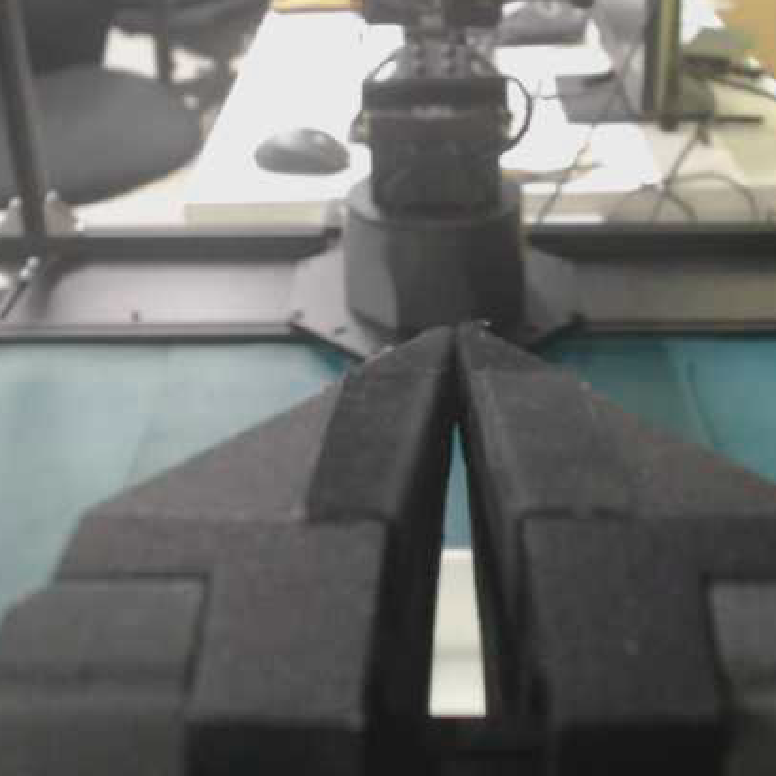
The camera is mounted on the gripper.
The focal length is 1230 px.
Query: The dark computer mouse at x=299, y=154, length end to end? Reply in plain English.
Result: The maximum extent of the dark computer mouse at x=299, y=154 is roughly 0.10 m.
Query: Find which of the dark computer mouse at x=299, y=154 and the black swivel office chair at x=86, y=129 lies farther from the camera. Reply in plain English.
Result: Looking at the dark computer mouse at x=299, y=154 and the black swivel office chair at x=86, y=129, the one further back is the black swivel office chair.
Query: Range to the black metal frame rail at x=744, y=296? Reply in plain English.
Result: Along the camera's viewing axis, the black metal frame rail at x=744, y=296 is 0.89 m out.
